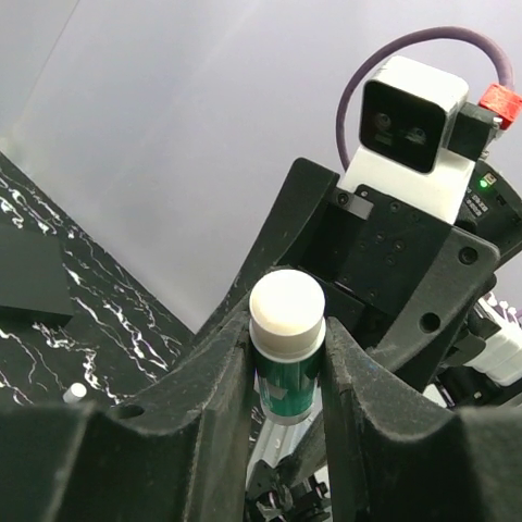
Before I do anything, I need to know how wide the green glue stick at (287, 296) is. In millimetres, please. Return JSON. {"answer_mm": 16}
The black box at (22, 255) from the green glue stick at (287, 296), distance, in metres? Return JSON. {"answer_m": 0.690}
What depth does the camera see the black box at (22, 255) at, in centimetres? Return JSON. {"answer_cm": 67.7}
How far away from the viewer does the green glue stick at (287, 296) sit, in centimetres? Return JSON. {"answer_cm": 10.8}
